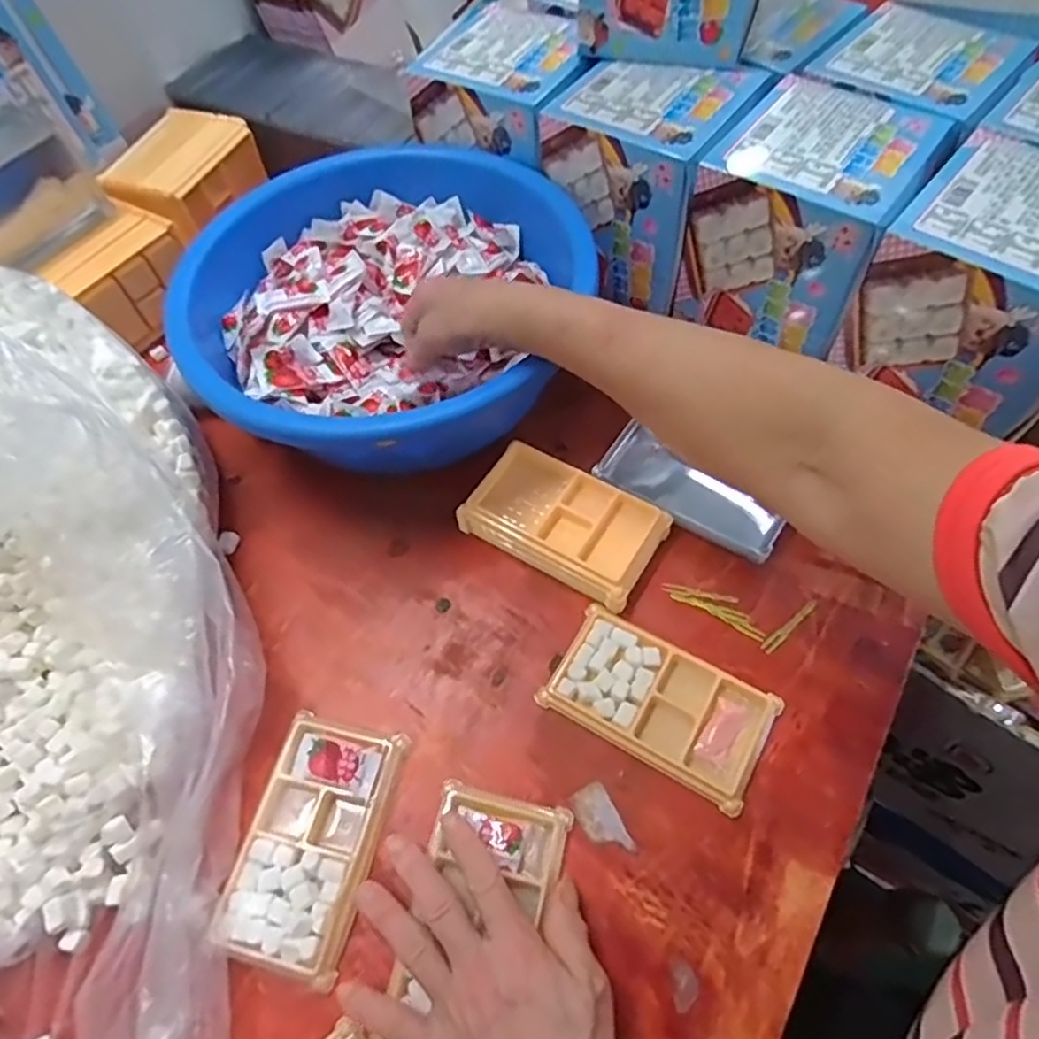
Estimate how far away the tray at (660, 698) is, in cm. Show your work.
Edges: (566, 650), (757, 763)
Actual span ≈ 14.4 cm
Span in pixels = √((757 − 566)² + (763 − 650)²) = 222 px
Focal length ≈ 670 px
Depth = focal length × actual span / span in pixels = 670 × 14.4 / 222 = 43.5 cm
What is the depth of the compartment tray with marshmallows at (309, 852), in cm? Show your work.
Edges: (346, 727), (270, 971)
Actual span ≈ 15.2 cm
Span in pixels = √((346 − 270)² + (971 − 727)²) = 256 px
Depth = focal length × actual span / span in pixels = 670 × 15.2 / 256 = 39.8 cm
